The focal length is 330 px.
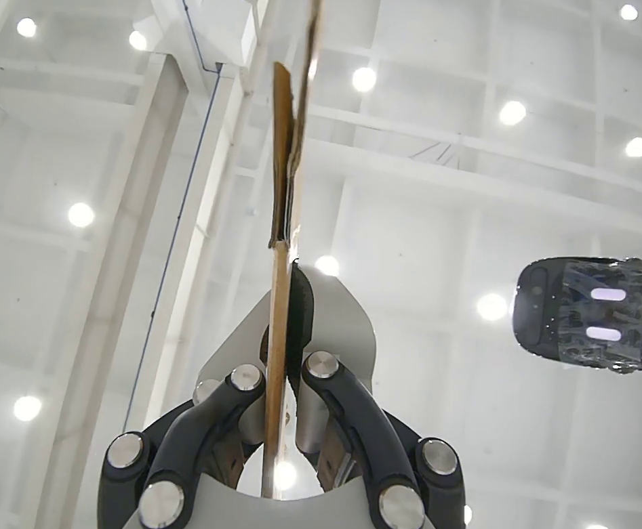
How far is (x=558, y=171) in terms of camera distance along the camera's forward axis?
337.8cm

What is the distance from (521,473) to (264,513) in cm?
420.9

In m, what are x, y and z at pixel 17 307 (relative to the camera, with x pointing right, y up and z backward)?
(-2.881, -0.403, -2.742)

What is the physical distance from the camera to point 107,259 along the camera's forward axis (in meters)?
2.616

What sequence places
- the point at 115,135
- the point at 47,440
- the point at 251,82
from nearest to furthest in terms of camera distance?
the point at 47,440 < the point at 115,135 < the point at 251,82

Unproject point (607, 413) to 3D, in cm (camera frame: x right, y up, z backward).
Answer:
(279.6, -145.3, -314.8)

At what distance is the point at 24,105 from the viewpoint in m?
3.131

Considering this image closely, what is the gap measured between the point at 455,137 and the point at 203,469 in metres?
3.961

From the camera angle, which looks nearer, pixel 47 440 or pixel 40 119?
pixel 47 440

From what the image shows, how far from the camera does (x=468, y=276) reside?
3454 mm

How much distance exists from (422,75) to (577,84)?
5.215 feet

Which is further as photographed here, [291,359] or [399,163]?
[399,163]

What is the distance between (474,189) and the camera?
11.193 ft

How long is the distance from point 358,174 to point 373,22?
5.707 ft

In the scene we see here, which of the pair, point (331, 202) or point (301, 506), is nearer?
point (301, 506)

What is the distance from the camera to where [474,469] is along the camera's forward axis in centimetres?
320.3

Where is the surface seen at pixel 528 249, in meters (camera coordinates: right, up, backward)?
(2.059, 0.131, -3.427)

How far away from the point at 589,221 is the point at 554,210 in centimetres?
34.1

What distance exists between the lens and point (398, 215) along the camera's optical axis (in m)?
3.620

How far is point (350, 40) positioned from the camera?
3738mm

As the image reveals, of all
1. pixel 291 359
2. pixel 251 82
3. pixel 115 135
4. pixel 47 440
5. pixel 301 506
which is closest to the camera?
pixel 301 506

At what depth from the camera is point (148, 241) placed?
3032 millimetres

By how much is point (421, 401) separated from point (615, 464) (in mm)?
1966
